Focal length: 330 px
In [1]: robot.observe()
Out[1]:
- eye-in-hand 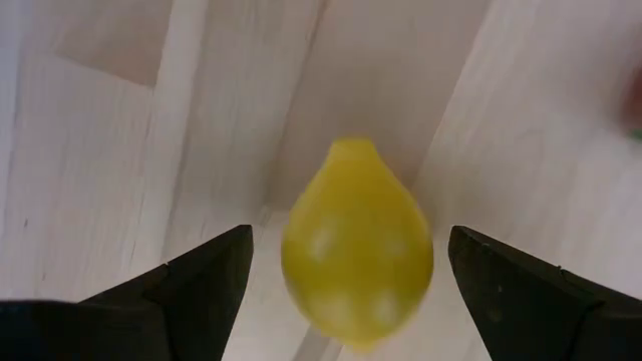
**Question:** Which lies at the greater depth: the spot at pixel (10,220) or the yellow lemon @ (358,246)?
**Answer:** the spot at pixel (10,220)

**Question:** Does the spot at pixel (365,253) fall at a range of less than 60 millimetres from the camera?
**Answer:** nope

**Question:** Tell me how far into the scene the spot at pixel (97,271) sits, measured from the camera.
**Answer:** 125 millimetres

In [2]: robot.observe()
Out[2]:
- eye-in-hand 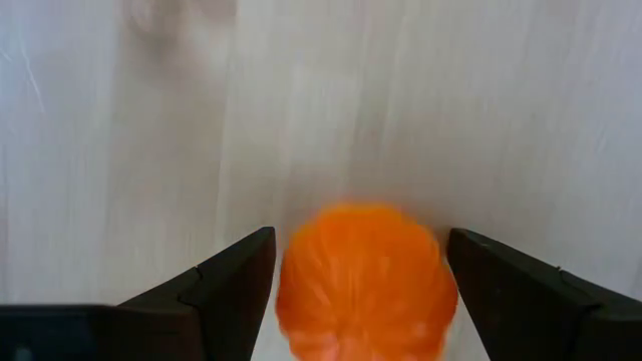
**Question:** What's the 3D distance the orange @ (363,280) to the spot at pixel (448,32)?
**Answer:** 76 millimetres

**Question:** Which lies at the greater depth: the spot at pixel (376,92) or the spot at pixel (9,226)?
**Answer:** the spot at pixel (9,226)

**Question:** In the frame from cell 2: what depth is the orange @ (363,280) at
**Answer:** 86 millimetres

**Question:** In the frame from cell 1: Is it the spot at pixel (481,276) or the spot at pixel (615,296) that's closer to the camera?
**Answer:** the spot at pixel (615,296)

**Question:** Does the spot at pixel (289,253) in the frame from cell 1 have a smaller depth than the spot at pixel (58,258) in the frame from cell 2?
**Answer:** yep

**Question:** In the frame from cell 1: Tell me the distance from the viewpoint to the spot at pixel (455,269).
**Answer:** 103 millimetres

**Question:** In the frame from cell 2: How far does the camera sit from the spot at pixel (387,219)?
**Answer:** 96 millimetres

